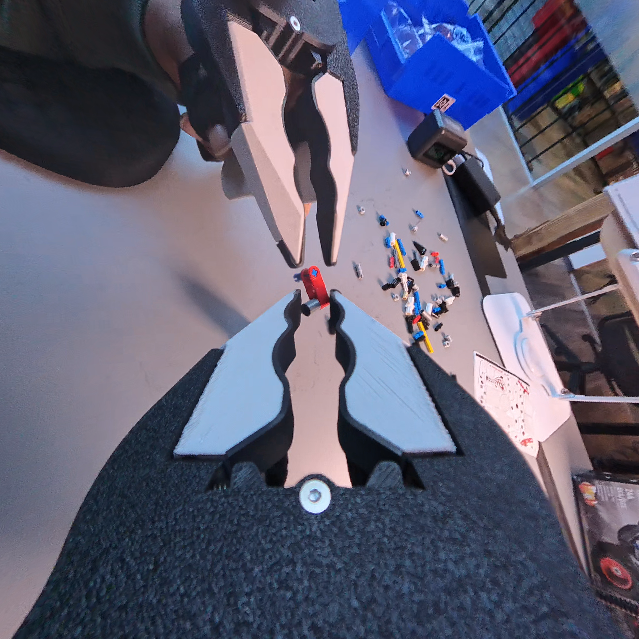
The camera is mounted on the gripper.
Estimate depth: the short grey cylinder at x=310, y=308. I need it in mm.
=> 143 mm
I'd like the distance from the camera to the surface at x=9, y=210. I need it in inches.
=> 6.5 in
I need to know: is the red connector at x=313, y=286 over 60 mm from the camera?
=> Yep
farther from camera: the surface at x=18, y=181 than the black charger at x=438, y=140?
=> Nope
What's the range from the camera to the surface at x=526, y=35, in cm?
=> 359.9 cm
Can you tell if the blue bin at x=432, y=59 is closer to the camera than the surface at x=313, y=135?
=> Nope
